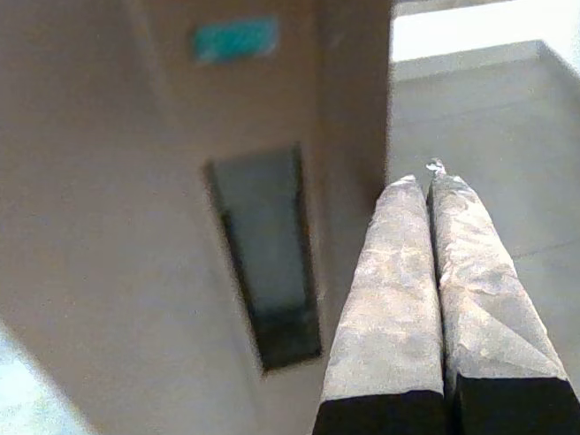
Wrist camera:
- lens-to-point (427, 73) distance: 1.82 m
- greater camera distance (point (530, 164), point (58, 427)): point (530, 164)
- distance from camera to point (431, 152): 1.61 m
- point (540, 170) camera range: 1.53 m
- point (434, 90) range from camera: 1.77 m
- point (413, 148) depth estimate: 1.62 m
